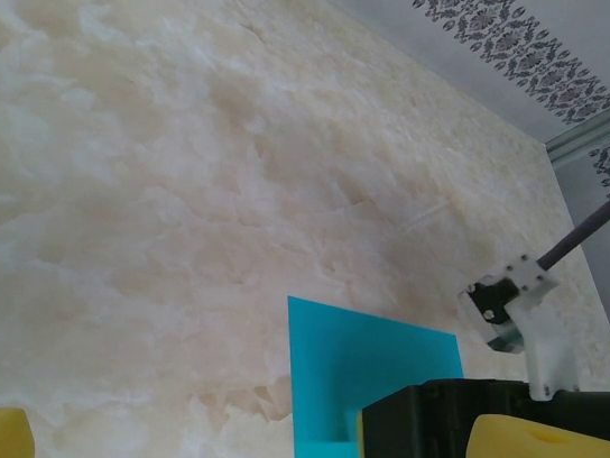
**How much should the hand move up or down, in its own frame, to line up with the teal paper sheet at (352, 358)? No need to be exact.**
12 cm down

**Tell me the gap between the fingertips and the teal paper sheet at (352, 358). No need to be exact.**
~23 cm

